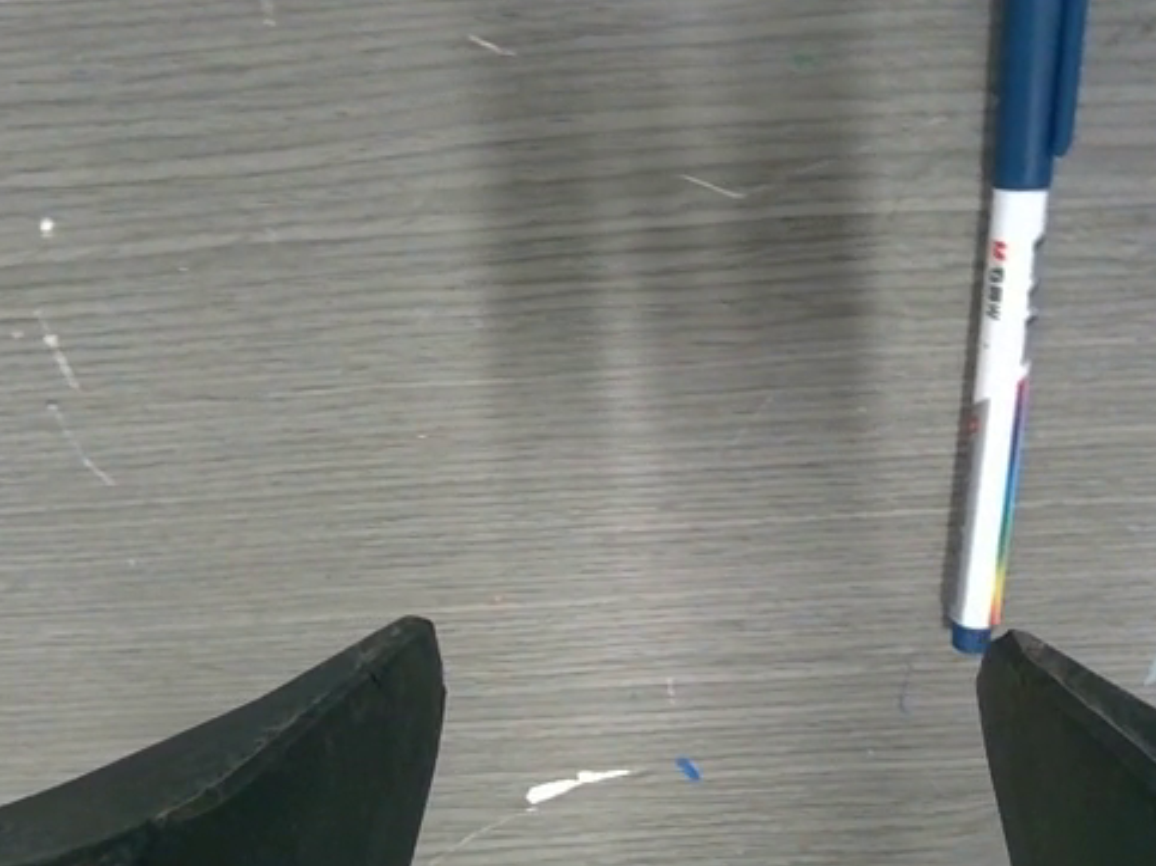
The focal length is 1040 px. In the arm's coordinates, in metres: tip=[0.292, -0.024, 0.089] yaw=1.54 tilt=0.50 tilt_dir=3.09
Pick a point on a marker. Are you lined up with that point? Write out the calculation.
Marker: at (1035, 92)
Going straight down, the gripper lands at: (710, 472)
Offset right in the picture ≈ 0.059 m
Offset up in the picture ≈ 0.076 m
Picture right, in the arm's axes = (cos(yaw), sin(yaw)) = (cos(1.54), sin(1.54)) = (0.031, 1.000)
Picture up, in the arm's axes = (-sin(yaw), cos(yaw)) = (-1.000, 0.031)
Move = offset right · picture right + offset up · picture up = 0.059 · (0.031, 1.000) + 0.076 · (-1.000, 0.031) = (-0.074, 0.061) m
New position = tip + move = (0.292, -0.024) + (-0.074, 0.061) = (0.218, 0.037) m
Distance to move = √((-0.074)² + 0.061²) = 0.096 m
Lined up (within 0.02 m)? 0.096 ≥ 0.02, so no
